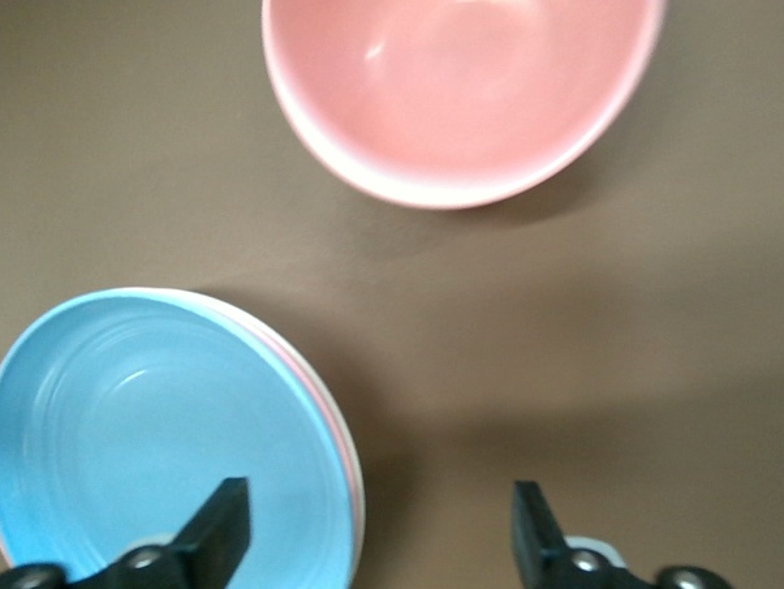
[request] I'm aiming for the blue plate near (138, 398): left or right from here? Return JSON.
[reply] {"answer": "left"}
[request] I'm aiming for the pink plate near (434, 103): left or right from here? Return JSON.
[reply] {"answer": "right"}
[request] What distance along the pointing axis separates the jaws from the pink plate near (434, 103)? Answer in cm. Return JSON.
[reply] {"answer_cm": 6.9}
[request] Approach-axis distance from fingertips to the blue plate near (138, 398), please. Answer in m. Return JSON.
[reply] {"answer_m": 0.091}
